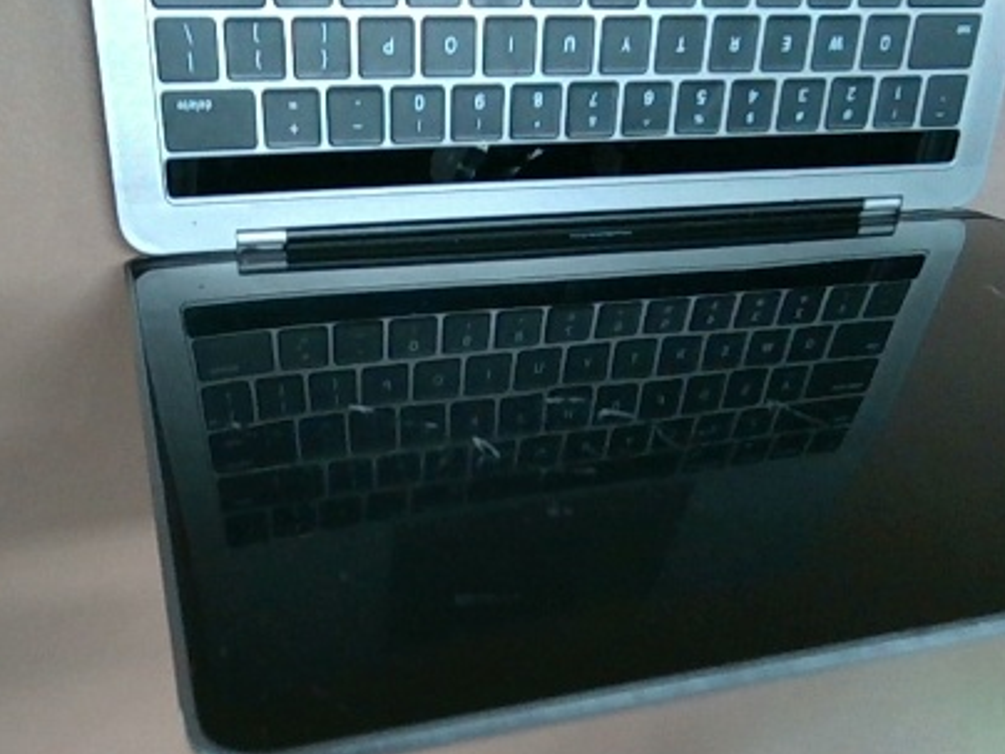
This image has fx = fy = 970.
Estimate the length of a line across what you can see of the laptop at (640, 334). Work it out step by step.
Actual size ≈ 18.9 cm
Opposite edges: (140, 334), (921, 334)
Apparent size = 921 - 140 = 781 px
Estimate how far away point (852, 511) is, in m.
0.160
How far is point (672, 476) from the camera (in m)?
0.171
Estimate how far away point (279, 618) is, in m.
0.136
